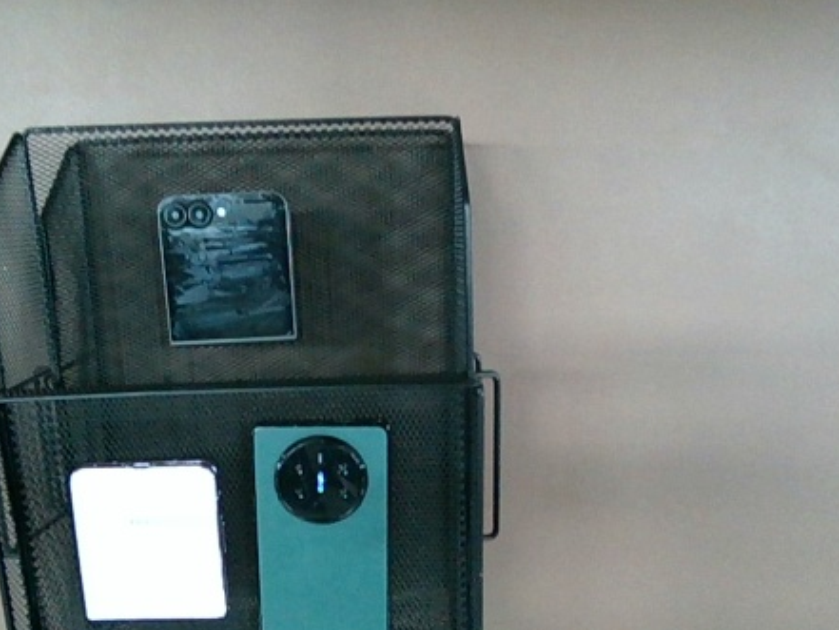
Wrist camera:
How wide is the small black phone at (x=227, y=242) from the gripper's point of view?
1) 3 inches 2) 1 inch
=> 1
